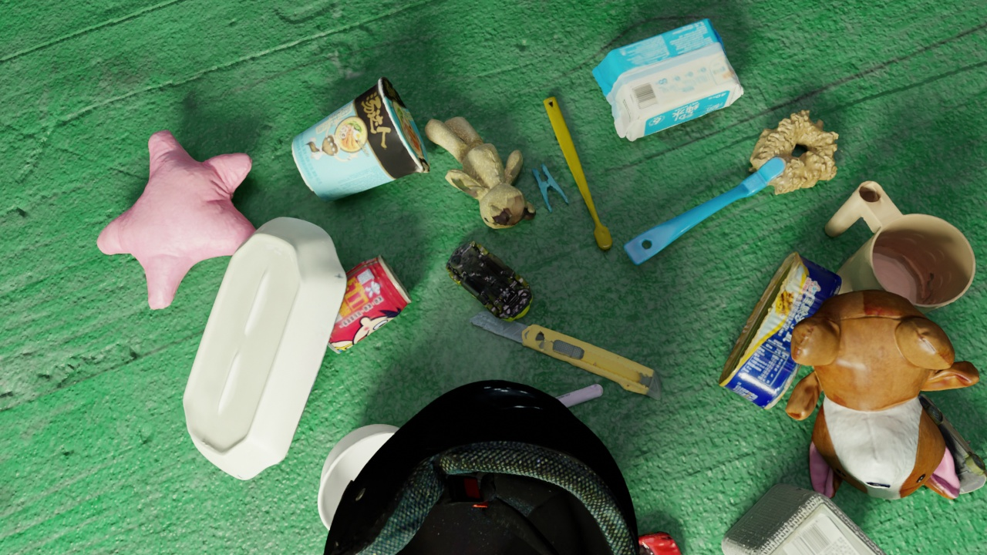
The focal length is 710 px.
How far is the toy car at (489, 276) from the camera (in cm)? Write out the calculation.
Opposite edges: (454, 250), (526, 313)
Actual size ≈ 10.0 cm
Size in pixels = √((526 - 454)² + (313 - 250)²) = 96 px
Distance = focal length × actual size / size in pixels = 710 × 10.0 / 96 = 74.0 cm
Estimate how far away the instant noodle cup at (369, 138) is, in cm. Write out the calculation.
Opposite edges: (306, 186), (412, 117)
Actual size ≈ 13.6 cm
Size in pixels = √((412 - 306)² + (186 - 117)²) = 126 px
Distance = focal length × actual size / size in pixels = 710 × 13.6 / 126 = 76.6 cm
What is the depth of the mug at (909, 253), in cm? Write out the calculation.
Opposite edges: (825, 233), (963, 234)
Actual size ≈ 12.8 cm
Size in pixels = √((963 - 825)² + (234 - 233)²) = 138 px
Distance = focal length × actual size / size in pixels = 710 × 12.8 / 138 = 65.9 cm
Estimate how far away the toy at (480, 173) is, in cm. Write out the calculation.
Opposite edges: (460, 117), (508, 228)
Actual size ≈ 13.1 cm
Size in pixels = √((508 - 460)² + (228 - 117)²) = 121 px
Distance = focal length × actual size / size in pixels = 710 × 13.1 / 121 = 76.9 cm
